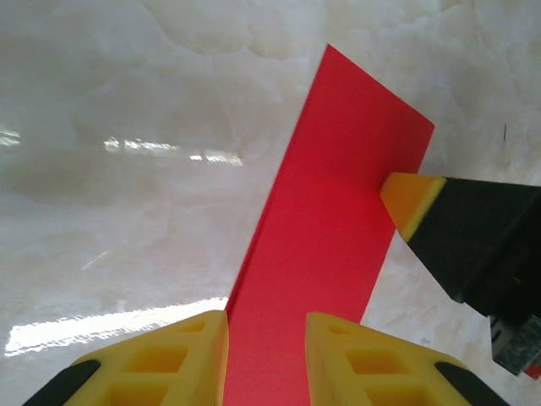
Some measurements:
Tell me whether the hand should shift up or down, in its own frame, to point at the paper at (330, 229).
Down

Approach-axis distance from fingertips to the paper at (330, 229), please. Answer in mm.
90 mm

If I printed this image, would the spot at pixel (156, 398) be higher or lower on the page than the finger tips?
Lower

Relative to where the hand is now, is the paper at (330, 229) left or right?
Right

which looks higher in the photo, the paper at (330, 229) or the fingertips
The paper at (330, 229)

